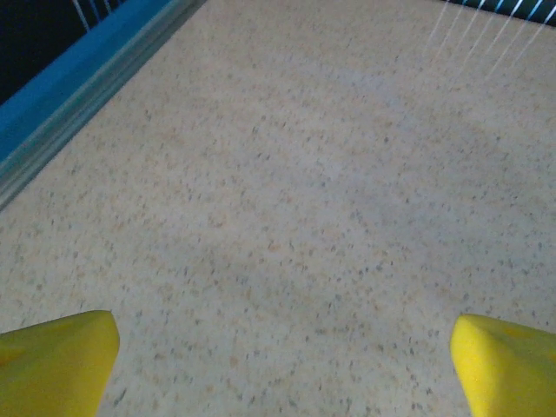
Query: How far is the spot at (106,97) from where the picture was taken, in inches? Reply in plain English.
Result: The distance from the camera to the spot at (106,97) is 11.3 inches.
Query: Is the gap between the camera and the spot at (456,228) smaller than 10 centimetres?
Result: no
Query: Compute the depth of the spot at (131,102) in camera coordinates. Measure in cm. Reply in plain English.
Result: Measured from the camera, the spot at (131,102) is 27.6 centimetres away.
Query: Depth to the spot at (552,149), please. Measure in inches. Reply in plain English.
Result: Measured from the camera, the spot at (552,149) is 10.7 inches away.
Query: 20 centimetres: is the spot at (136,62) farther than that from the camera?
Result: yes
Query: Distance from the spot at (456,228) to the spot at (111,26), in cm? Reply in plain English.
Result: The segment joining the spot at (111,26) and the spot at (456,228) has a length of 37.9 centimetres.
